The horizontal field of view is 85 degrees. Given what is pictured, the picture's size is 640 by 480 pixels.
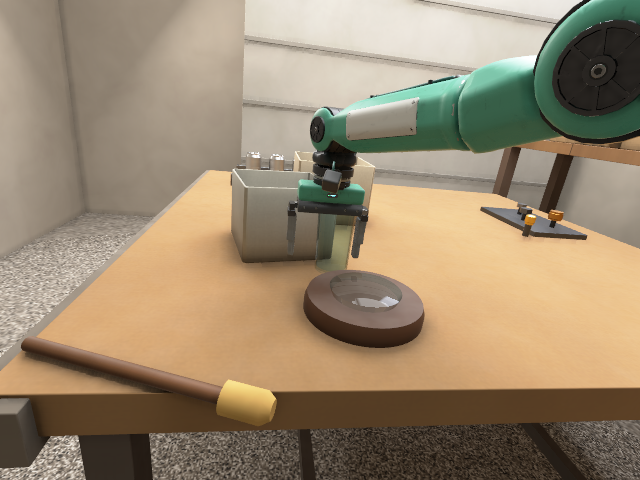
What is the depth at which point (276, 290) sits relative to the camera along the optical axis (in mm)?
619

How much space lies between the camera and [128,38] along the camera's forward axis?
263.4cm

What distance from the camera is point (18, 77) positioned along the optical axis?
2.16 meters

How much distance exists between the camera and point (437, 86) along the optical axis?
373mm

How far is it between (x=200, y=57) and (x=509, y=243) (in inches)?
106.26

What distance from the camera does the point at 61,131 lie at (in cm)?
263.2

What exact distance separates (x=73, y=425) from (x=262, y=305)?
0.901ft

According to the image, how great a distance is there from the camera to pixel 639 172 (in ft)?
6.91

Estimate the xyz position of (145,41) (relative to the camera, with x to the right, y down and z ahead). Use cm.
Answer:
(-133.8, -152.3, 265.4)

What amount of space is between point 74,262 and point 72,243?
34.5 centimetres

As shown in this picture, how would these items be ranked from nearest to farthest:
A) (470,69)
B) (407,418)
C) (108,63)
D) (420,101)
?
1. (420,101)
2. (407,418)
3. (470,69)
4. (108,63)

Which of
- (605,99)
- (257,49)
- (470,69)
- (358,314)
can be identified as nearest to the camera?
(605,99)

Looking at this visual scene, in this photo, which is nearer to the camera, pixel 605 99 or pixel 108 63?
pixel 605 99

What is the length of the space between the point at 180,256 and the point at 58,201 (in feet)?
8.54

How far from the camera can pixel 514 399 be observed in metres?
0.45

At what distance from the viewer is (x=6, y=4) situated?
203.3cm

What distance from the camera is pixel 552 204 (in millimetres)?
2081

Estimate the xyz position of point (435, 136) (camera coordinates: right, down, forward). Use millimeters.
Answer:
(125, -112, 374)

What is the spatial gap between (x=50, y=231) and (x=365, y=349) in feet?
9.64

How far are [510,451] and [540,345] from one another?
923 millimetres

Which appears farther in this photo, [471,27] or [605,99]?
[471,27]

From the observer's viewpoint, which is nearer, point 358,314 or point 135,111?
point 358,314

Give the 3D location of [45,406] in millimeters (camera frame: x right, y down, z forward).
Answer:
(-290, 176, 365)
